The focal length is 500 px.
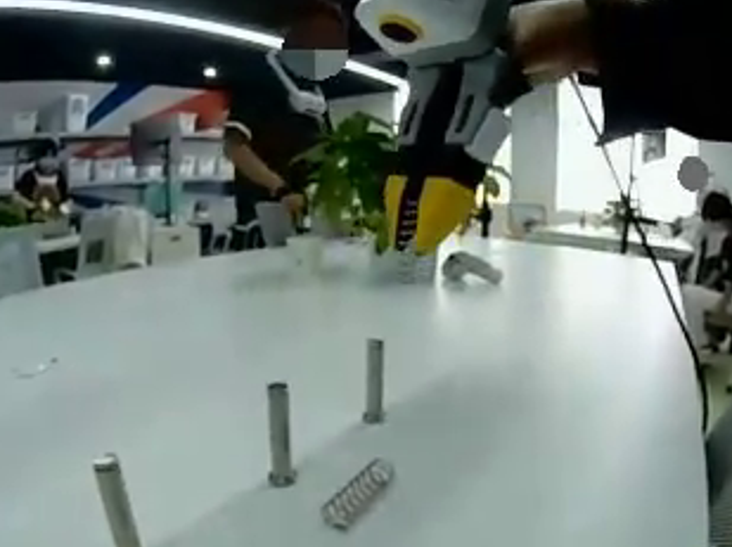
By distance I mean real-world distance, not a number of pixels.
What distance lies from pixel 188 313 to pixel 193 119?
487.9 centimetres

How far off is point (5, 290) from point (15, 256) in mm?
85

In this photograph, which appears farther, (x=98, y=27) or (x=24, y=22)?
(x=98, y=27)

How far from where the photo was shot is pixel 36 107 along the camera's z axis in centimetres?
400.1

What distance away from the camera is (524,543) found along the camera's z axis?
209 millimetres

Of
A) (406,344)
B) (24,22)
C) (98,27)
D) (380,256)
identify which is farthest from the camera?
(98,27)

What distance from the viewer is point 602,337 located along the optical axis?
60.0cm

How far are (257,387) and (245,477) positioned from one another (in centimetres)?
14.8

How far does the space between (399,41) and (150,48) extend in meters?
5.346

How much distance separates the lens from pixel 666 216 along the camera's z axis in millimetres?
3895

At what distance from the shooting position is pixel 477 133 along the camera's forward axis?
271 mm

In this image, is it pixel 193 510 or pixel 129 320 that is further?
pixel 129 320

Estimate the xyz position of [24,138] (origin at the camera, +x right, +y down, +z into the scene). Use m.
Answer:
(-3.239, -1.455, 3.925)

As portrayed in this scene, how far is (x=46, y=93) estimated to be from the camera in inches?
159.42

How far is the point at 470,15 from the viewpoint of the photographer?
0.253m

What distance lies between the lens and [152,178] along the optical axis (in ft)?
14.365

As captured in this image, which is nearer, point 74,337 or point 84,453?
point 84,453

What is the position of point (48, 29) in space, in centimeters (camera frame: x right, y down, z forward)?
(-300.7, -252.2, 374.8)

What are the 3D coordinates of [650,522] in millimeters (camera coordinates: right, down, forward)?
(158, 129, 218)

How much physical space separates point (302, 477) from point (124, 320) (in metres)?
0.488

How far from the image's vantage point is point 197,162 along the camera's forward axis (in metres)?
4.983

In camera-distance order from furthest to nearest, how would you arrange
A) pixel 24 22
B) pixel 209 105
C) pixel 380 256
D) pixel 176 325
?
pixel 209 105
pixel 24 22
pixel 380 256
pixel 176 325

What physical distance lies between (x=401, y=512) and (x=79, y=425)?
0.256 m
